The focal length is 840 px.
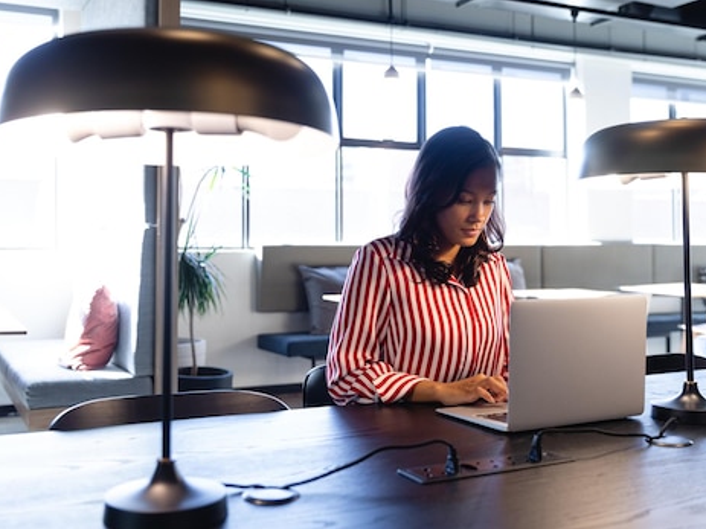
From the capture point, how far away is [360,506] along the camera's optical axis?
3.38 feet

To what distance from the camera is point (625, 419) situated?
1596 mm

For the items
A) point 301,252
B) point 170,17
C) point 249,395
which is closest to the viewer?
point 249,395

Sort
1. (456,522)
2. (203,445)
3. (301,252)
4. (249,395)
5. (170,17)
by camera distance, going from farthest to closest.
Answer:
(301,252) → (170,17) → (249,395) → (203,445) → (456,522)

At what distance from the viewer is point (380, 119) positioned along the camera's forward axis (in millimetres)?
6553

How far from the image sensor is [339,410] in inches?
65.0

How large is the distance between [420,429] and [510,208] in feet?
19.5

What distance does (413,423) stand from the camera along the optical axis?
1533mm

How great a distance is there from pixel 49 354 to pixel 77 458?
320 cm

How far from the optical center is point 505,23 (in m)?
6.80

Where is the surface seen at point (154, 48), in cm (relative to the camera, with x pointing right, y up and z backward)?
(-20, 22, -84)

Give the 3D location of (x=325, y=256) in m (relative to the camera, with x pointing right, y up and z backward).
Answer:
(-0.19, 0.05, -5.92)

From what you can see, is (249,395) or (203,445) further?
(249,395)

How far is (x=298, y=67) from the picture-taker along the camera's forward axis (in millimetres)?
910

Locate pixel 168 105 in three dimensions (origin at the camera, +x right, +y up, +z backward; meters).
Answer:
(-0.18, 0.16, -0.82)

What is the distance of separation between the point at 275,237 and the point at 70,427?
4.68 meters

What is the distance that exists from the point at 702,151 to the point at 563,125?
614 centimetres

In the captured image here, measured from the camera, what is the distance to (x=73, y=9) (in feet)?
16.3

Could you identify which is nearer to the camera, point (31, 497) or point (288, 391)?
point (31, 497)

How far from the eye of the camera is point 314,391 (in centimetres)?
200

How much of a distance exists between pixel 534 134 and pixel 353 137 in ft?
5.96

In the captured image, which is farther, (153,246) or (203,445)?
(153,246)

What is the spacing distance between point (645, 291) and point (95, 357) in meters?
4.00
